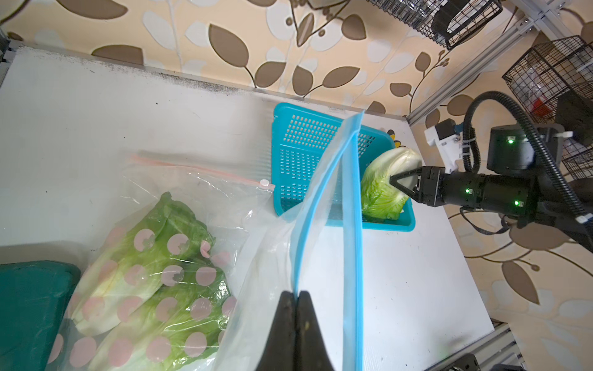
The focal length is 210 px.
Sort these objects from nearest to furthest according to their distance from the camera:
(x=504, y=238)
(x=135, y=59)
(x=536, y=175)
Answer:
(x=536, y=175), (x=135, y=59), (x=504, y=238)

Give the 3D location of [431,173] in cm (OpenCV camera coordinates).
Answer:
(25.3, -1.9, 38.4)

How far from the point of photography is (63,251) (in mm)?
313

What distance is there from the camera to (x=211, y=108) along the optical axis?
511 millimetres

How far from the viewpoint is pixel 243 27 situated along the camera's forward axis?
46.9 centimetres

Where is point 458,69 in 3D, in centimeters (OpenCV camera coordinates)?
(56.0, -37.2, 71.0)

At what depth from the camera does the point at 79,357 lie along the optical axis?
239mm

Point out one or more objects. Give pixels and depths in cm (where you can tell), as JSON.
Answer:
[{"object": "cabbage", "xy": [382, 192], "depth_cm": 46.5}, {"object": "basket", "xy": [308, 138], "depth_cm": 54.9}, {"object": "zipper bag", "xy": [351, 224], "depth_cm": 9.9}, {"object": "green case", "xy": [28, 305]}]

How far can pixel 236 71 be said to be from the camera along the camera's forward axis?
559 millimetres

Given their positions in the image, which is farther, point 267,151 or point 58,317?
point 267,151

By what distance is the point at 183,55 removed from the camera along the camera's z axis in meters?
0.498

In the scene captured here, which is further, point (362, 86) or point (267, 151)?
point (362, 86)

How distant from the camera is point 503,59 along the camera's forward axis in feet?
2.098

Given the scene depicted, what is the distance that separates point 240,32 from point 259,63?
83 mm

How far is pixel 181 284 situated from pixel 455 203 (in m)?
0.452

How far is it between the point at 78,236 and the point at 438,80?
3.412 feet

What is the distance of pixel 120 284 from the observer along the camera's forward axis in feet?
0.837

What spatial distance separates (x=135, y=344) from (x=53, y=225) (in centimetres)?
23.1
